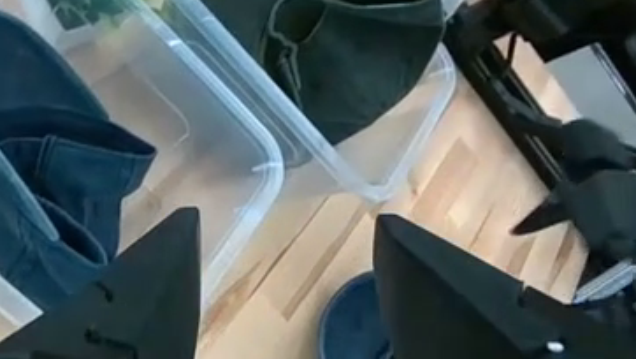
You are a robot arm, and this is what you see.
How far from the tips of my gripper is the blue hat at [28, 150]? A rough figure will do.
33 centimetres
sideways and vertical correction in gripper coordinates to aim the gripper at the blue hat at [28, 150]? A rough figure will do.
left by 16 centimetres; down by 9 centimetres
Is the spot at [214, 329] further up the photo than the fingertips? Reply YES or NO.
NO
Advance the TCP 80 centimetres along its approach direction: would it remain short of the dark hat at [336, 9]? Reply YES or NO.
NO
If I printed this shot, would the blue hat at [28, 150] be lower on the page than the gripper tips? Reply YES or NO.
NO
